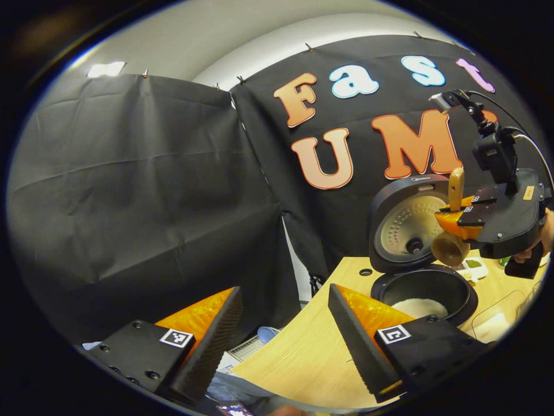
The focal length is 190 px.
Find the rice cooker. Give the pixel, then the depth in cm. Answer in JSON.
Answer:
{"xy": [423, 289], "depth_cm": 33.4}

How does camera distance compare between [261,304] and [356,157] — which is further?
[261,304]

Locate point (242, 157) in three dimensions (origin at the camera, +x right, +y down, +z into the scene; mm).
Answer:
(-200, -333, 1023)

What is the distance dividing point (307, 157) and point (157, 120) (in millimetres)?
776

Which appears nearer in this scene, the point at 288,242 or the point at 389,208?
the point at 389,208

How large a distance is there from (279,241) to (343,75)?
3.867 ft

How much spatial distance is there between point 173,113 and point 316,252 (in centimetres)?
125.8

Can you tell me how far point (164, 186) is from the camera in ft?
1.903

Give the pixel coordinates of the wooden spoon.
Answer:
(450,251)

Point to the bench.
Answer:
(308, 358)

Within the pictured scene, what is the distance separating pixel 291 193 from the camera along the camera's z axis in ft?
3.714

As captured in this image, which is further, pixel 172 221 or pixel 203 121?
pixel 203 121

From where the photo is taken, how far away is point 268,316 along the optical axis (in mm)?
1116

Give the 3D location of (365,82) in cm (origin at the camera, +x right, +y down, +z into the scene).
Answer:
(41.2, -67.1, 59.5)

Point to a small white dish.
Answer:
(474, 267)

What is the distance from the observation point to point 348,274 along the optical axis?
739 millimetres

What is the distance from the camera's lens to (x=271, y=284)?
1.103 meters

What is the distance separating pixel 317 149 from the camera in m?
0.898

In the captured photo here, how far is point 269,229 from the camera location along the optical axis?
3.560 feet

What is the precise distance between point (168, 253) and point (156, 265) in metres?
0.069

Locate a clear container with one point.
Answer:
[496,323]

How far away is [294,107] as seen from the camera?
88.2cm
